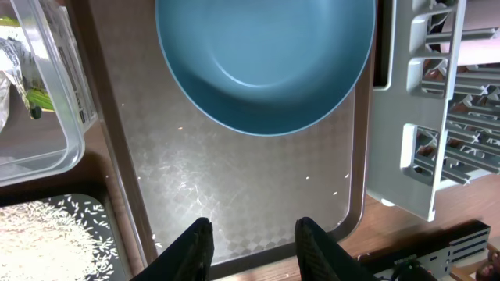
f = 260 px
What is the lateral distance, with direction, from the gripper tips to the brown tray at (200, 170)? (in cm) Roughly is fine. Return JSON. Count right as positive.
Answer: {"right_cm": -6}
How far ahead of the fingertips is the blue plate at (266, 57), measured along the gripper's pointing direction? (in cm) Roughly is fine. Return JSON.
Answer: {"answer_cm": 21}
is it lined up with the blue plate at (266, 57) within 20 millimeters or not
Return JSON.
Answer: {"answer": false}
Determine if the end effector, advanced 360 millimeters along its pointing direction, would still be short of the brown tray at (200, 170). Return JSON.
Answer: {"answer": false}
